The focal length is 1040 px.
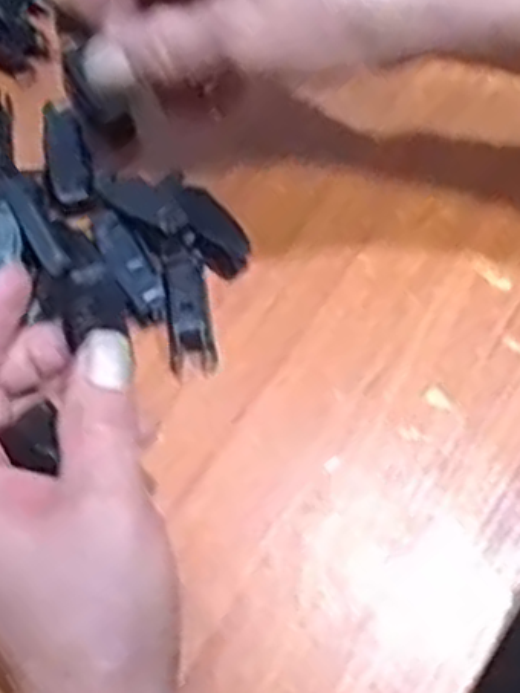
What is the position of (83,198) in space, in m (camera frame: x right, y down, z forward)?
(-0.072, -0.060, 0.425)

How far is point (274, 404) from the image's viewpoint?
40.7cm

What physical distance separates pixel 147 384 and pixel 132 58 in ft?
0.420

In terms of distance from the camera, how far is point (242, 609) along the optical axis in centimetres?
37.8

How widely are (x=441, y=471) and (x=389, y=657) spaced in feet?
0.233

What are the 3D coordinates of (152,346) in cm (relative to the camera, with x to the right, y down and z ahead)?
(-4.3, 0.0, 41.6)

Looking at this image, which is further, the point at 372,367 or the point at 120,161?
the point at 120,161

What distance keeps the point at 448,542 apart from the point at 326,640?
2.26 inches

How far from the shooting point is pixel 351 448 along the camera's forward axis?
0.397 m

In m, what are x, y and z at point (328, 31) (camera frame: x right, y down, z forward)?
(0.021, -0.096, 0.319)

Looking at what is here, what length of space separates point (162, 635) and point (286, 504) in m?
0.100

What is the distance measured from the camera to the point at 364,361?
411 mm

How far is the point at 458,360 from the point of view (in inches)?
16.07

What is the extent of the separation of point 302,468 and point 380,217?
0.363ft

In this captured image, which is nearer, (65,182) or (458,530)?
(458,530)

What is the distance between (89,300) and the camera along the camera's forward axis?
33.2 cm

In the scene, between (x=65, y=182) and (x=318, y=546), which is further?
(x=65, y=182)

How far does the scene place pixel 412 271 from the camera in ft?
1.388

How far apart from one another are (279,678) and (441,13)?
22.9 centimetres

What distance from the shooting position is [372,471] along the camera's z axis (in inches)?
15.49

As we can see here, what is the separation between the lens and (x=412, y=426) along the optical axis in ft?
1.313
